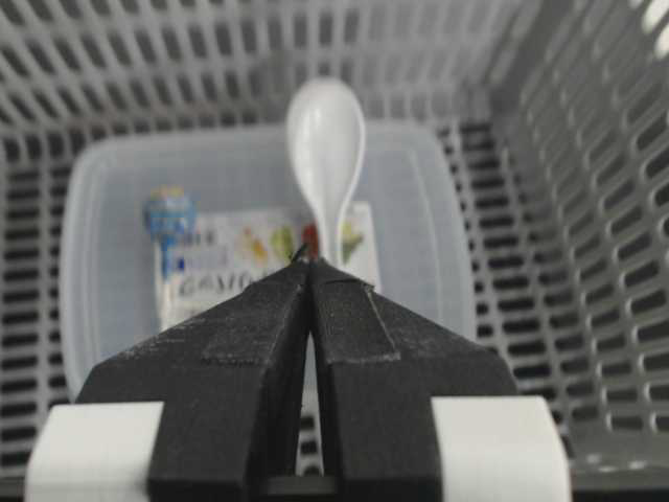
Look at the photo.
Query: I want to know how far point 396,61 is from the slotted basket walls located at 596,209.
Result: 15.3 centimeters
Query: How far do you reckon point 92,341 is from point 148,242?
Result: 5.8 centimeters
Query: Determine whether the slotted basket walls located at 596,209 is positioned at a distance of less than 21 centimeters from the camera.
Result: no
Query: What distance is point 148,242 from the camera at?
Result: 35.0 centimeters
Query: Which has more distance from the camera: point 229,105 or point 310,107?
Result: point 229,105
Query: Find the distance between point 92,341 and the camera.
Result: 32.6 centimeters
